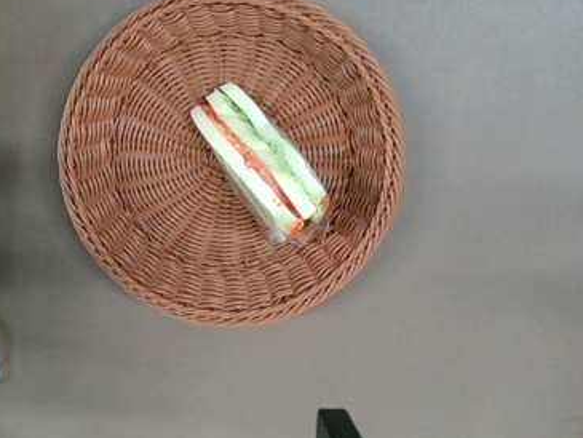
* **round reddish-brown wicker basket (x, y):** (118, 173)
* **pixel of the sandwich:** (259, 163)
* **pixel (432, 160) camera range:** 59.0 cm
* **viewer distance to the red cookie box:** Not visible
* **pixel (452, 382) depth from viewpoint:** 64.9 cm
